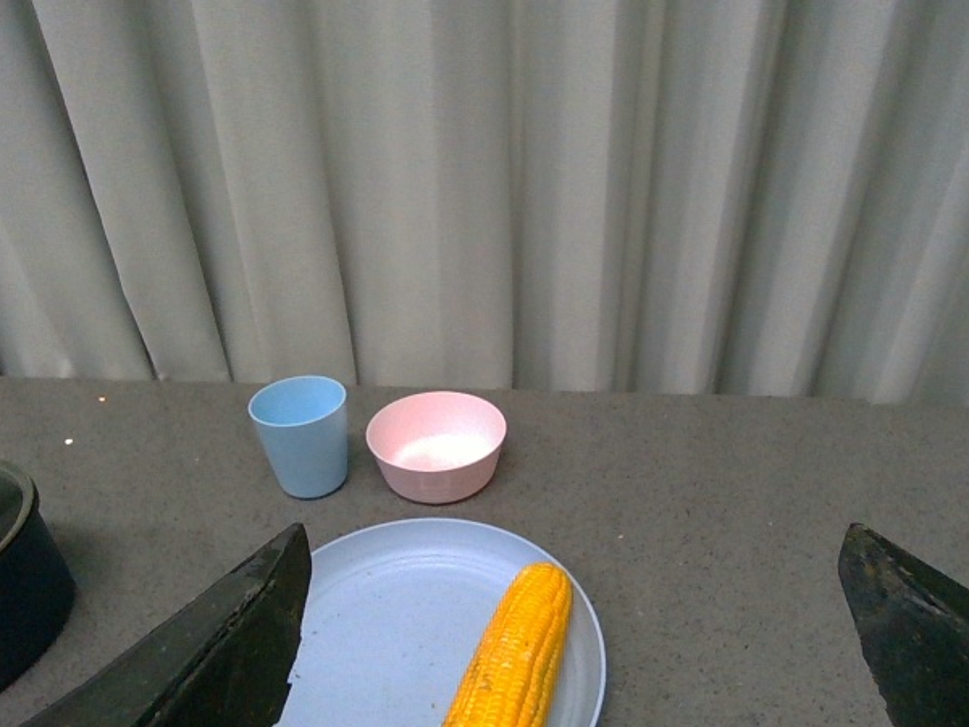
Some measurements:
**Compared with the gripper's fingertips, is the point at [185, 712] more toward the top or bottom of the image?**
bottom

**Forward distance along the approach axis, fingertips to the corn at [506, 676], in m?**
0.146 m

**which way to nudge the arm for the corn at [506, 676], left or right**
left

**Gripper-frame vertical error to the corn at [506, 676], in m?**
down by 0.232 m

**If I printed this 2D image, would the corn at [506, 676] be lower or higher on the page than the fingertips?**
lower

